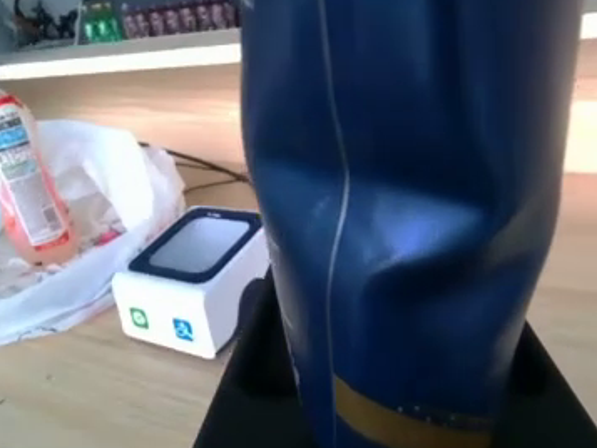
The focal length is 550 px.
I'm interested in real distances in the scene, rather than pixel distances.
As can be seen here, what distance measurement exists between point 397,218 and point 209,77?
706 mm

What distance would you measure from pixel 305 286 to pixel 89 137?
1.999ft

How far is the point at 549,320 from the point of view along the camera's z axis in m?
0.363

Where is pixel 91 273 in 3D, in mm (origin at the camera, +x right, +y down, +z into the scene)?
(-181, 44, 486)

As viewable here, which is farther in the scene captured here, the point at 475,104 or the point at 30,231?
the point at 30,231

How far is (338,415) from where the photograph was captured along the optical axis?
6.2 centimetres

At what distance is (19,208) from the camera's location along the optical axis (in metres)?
0.557

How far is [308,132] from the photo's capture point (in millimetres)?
51

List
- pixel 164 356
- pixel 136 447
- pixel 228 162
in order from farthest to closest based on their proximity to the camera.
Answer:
1. pixel 228 162
2. pixel 164 356
3. pixel 136 447

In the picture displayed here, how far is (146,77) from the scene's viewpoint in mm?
777

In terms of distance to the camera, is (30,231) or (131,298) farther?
(30,231)

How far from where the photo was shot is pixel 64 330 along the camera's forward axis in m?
0.458

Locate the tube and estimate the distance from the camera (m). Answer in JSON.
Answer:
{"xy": [412, 203], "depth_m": 0.050}

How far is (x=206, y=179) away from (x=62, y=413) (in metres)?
0.411

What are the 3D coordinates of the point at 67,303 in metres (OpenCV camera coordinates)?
(-0.194, 0.068, 0.467)

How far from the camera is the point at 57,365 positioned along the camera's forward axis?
0.425 m

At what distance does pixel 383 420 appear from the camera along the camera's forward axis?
2.37 inches

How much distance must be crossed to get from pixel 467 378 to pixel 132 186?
577mm
